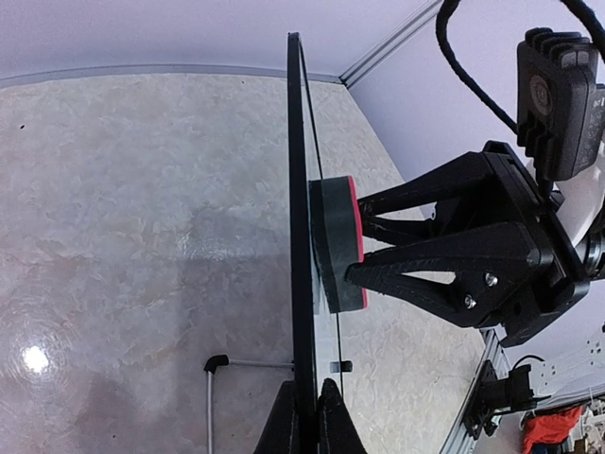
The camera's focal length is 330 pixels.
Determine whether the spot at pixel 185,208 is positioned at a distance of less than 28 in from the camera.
Yes
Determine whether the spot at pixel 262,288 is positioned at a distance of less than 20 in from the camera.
Yes
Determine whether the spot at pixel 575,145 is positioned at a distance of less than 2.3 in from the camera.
No
